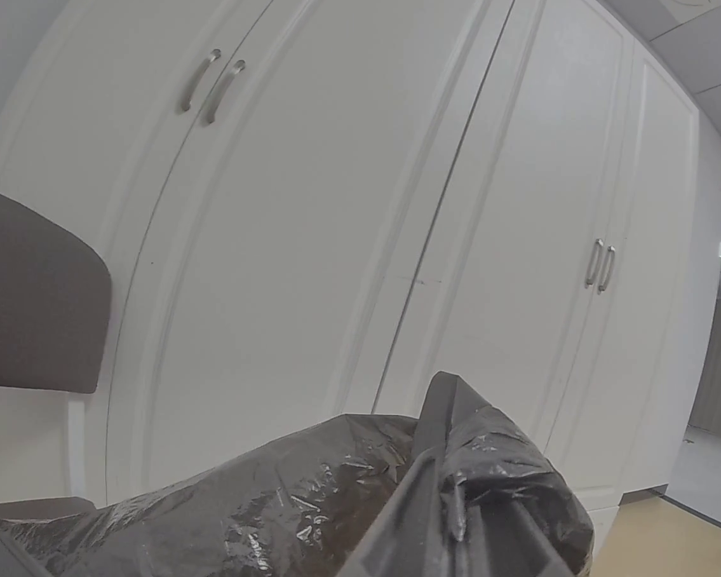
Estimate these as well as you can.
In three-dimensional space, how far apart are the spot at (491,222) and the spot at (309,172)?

31.2 centimeters

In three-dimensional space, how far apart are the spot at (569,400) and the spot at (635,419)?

29.5 centimeters

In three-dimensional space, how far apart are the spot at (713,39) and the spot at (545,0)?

174.6 centimeters

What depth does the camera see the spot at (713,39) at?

86.4 centimeters

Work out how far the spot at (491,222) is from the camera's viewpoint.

53.3 centimeters

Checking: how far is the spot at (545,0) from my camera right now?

52.8 centimeters

